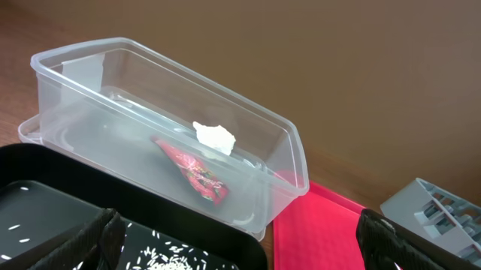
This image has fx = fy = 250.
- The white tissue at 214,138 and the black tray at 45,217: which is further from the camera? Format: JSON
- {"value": "white tissue"}
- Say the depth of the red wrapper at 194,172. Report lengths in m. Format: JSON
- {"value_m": 0.274}
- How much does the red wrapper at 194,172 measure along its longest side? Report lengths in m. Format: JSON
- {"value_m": 0.098}
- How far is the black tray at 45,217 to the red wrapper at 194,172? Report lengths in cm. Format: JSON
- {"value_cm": 14.1}
